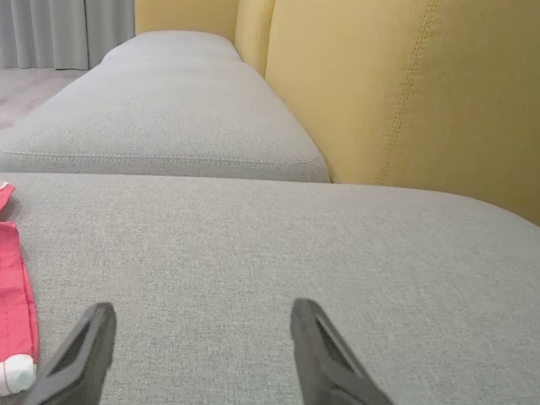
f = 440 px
**How far from the surface at (112, 389) is the surface at (231, 354) (cm)? No need to be exact. Just the number.**
7

**Find the depth of the surface at (460, 60). In cm, please. No need to be exact. Just the number.**
62

**distance from camera to the surface at (93, 46) (cm)? No need to be exact. Just the number.**
368

